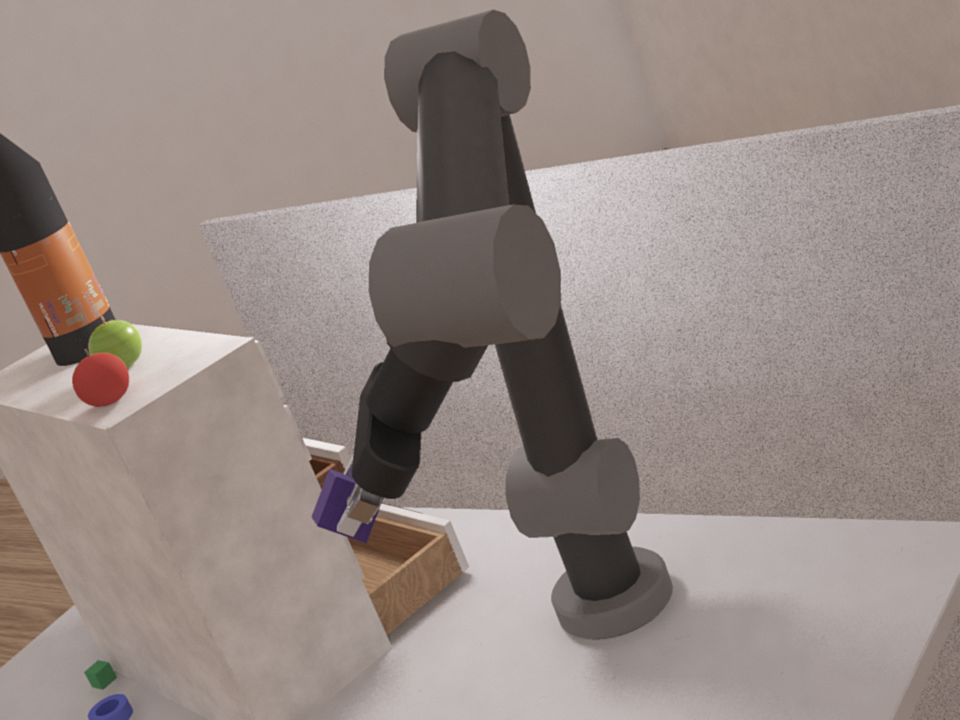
Prompt: What's the distance from my viewpoint to the cube at 100,674? (in m) No need to be exact.
Response: 1.9 m

Prompt: Distance of point 130,76 from the lens? (in m) No need to be exact.
Response: 4.7 m

Prompt: What's the spatial distance between the cube at 100,674 and point 792,249? (in m) No need to be exact.
Response: 1.1 m

Prompt: What distance is point 792,249 from the camera at? (in m) No need to be exact.
Response: 1.8 m

Prompt: What's the distance from my viewpoint to point 844,334? (in m) No need to be exact.
Response: 1.9 m

Prompt: point 601,514 further from lens than point 766,467
Write 1 for yes and 0 for no.
Response: 0

Prompt: For the log: distance between point 601,514 and point 844,334? (in m) No need to be exact.
Response: 0.5 m

Prompt: What's the range from the camera to point 578,603? (in m) No need to be exact.
Response: 1.6 m

